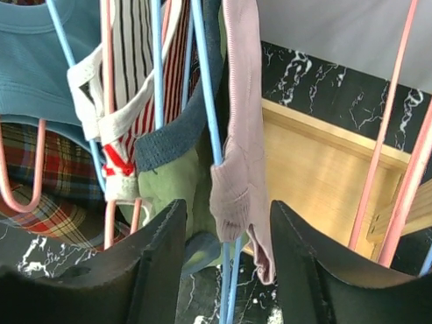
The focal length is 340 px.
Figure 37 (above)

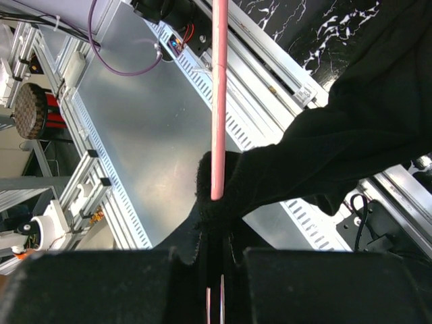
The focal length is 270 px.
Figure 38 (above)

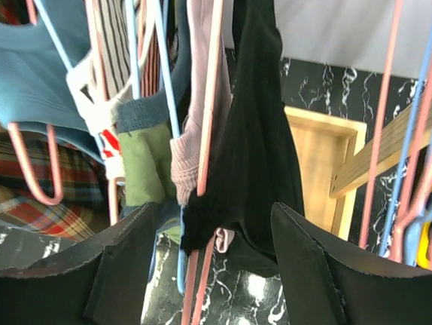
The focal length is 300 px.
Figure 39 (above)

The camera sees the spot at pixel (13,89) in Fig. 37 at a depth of 20.7 centimetres.
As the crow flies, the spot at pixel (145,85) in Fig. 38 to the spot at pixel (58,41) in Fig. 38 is 54.1 centimetres.
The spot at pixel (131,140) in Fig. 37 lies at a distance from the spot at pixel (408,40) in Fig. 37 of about 50.3 centimetres.
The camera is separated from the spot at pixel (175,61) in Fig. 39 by 21.5 centimetres.
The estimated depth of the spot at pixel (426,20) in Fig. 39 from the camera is 48.5 centimetres.
